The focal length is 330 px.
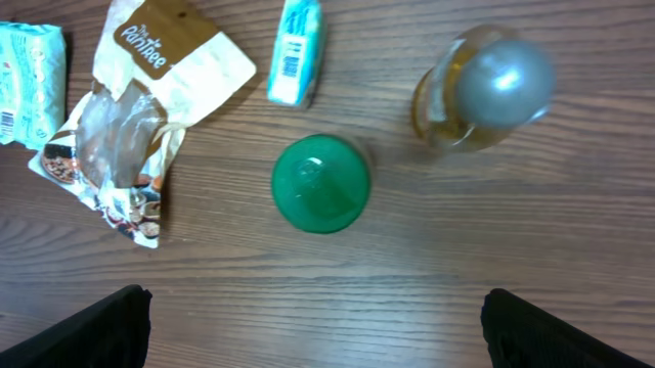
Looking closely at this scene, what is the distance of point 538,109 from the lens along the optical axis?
11.5 centimetres

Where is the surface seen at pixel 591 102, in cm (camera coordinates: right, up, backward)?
(20.4, 6.1, -25.2)

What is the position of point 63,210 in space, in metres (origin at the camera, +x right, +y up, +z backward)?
(-0.289, -0.031, -0.363)

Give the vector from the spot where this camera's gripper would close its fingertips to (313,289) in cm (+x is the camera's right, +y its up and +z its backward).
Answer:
(-1.1, -7.0, -22.7)

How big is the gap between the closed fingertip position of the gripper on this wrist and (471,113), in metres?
0.085

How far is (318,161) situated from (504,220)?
174 millimetres

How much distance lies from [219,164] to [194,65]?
0.311 ft

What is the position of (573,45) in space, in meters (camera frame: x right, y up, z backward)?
(0.188, 0.103, -0.248)

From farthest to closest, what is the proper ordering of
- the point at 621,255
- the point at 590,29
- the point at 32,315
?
the point at 32,315, the point at 621,255, the point at 590,29

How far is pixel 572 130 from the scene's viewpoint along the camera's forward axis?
25.7cm

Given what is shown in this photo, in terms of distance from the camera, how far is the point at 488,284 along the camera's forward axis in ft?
0.947

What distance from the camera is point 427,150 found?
0.280 metres

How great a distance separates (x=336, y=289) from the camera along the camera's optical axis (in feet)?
1.042

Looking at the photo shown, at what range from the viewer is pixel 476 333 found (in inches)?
11.74

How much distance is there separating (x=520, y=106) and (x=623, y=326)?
0.281 m

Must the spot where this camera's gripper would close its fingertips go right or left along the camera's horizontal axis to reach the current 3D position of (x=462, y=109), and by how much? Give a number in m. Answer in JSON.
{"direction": "right", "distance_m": 0.052}

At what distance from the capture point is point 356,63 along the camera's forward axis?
0.918 ft

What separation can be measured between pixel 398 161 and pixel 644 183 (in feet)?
0.613

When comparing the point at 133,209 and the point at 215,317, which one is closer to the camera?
the point at 133,209

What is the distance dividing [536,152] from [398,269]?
0.494ft

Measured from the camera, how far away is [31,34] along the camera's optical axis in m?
0.298

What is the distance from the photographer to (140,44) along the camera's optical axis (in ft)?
0.868

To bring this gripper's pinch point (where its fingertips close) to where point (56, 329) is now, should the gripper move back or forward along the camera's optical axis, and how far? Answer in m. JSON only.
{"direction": "back", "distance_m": 0.027}

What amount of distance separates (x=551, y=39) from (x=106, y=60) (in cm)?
36.3

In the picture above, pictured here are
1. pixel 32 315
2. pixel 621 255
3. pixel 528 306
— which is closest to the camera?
pixel 528 306

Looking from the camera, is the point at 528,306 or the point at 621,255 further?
the point at 621,255

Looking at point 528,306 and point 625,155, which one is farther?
point 625,155
